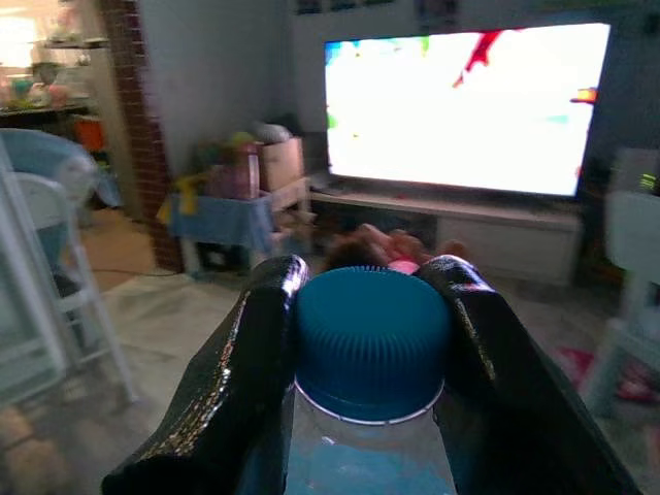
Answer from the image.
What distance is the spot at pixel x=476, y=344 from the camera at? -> 2.5 in.
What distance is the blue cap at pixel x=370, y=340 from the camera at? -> 2.7 in.
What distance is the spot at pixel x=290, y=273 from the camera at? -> 3.3 in.
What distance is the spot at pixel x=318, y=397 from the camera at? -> 2.9 in.
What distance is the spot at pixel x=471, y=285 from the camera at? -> 3.1 in.
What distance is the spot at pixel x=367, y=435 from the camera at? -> 3.0 in.
